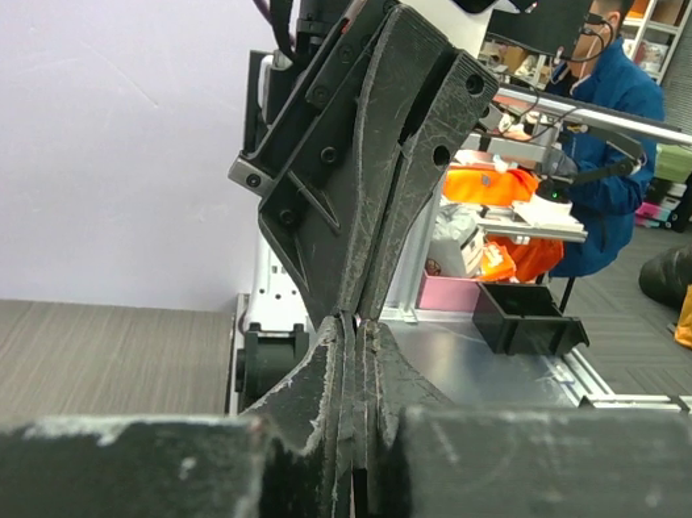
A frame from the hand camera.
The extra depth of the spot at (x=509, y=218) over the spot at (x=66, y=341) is 27.6 inches.
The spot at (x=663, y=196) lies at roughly 166.5 inches from the camera.
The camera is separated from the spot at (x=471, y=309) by 36.6 inches.
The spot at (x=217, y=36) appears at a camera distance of 27.6 inches.
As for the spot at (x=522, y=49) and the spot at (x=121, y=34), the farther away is the spot at (x=522, y=49).
